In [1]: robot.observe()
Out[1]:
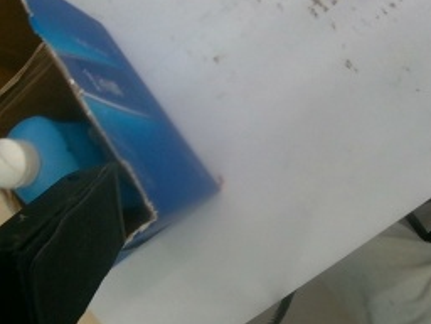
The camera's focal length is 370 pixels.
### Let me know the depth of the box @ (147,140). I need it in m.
0.323 meters

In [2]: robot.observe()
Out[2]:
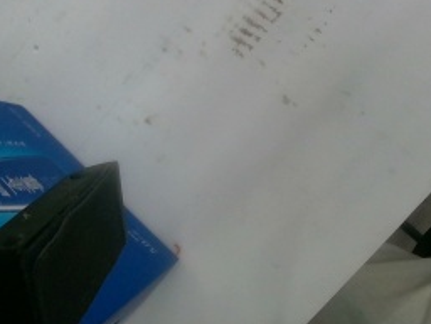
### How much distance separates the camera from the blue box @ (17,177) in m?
0.304 meters

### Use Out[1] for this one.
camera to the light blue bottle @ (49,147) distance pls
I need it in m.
0.266 meters

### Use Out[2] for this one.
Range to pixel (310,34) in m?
0.351 meters

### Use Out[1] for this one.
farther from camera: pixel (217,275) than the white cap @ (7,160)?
yes

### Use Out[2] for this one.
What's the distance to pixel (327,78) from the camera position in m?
0.348 meters

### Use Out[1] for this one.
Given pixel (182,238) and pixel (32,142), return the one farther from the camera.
pixel (182,238)

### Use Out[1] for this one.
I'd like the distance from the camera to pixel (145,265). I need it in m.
0.438 meters

